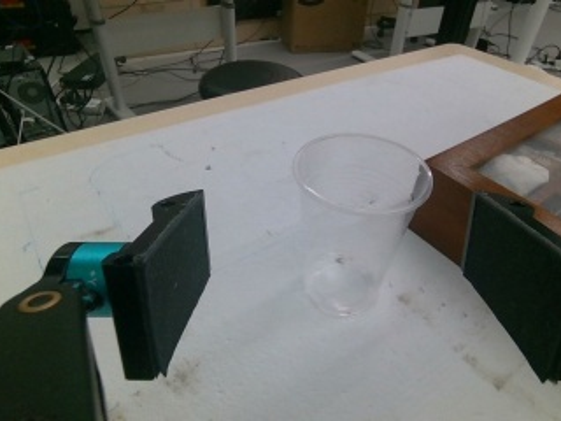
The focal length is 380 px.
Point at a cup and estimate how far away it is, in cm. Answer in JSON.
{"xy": [363, 179], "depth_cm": 22.4}
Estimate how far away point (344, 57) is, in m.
2.596
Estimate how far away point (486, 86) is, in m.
0.542
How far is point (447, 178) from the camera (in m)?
0.254
